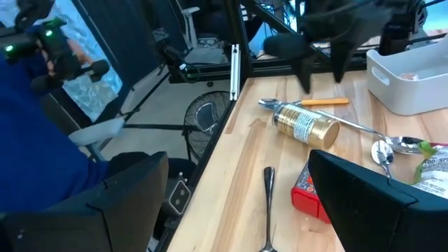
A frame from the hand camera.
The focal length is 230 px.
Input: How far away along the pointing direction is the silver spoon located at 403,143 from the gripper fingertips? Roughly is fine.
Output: roughly 22 centimeters
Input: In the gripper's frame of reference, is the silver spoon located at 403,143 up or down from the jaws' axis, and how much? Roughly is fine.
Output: 10 centimeters down
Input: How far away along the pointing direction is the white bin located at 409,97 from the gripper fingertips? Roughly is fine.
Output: roughly 28 centimeters
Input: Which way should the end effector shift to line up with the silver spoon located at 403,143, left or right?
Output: right
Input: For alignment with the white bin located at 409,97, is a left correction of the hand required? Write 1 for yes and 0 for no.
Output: 0
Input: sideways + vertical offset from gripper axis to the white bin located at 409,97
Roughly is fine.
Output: 31 centimeters right; 4 centimeters down
